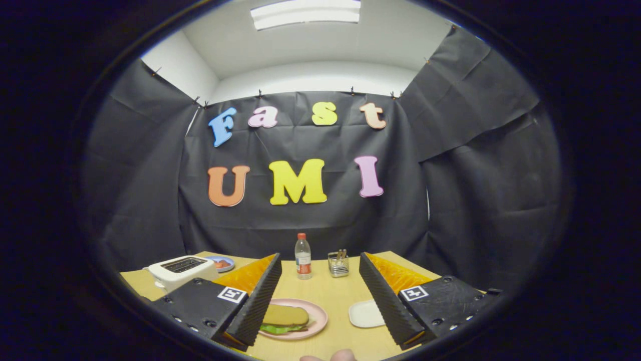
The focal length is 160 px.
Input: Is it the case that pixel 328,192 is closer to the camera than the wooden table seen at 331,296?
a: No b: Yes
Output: a: No
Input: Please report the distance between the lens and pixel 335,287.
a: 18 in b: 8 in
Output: a: 18 in
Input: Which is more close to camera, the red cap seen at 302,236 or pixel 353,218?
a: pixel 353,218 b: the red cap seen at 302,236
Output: b: the red cap seen at 302,236
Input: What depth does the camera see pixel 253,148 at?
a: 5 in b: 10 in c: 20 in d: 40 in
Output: d: 40 in
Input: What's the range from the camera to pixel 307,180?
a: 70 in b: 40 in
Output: b: 40 in
